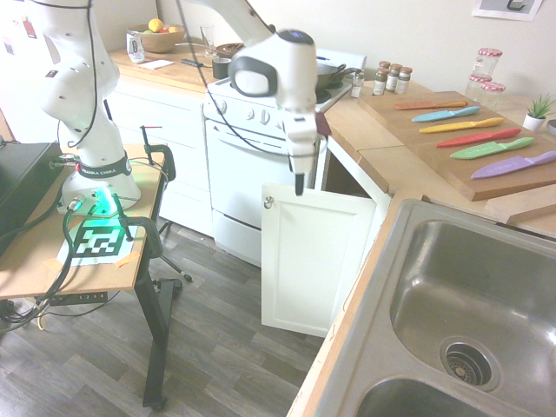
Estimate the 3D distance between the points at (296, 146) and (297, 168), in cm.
4.9
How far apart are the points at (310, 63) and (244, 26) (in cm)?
19.7
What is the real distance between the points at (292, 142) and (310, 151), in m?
0.042
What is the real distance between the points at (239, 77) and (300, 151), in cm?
18.9
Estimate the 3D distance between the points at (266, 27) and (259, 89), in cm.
17.0
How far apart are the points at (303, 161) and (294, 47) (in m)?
0.216
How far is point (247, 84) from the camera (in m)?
0.678
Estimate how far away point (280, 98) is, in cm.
69.6
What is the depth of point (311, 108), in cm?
70.5
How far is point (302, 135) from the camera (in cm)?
68.5
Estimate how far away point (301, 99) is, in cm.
68.4
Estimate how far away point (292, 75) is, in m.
0.648
